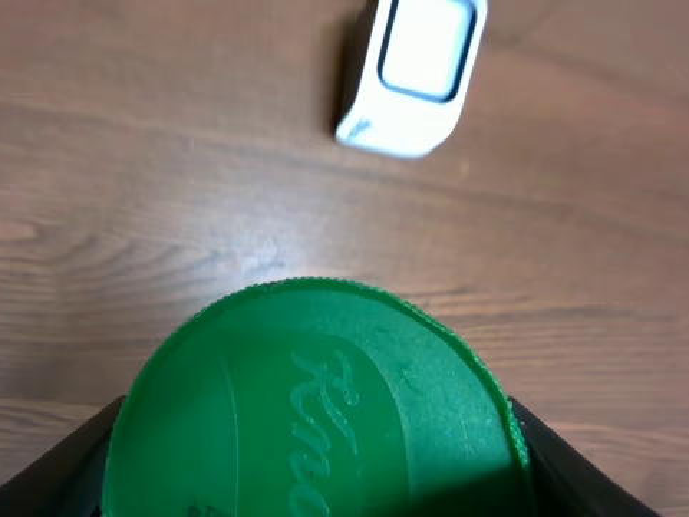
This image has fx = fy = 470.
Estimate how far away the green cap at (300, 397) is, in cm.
7.4
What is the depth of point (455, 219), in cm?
43.7
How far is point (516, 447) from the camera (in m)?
0.068
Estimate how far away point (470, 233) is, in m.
0.440
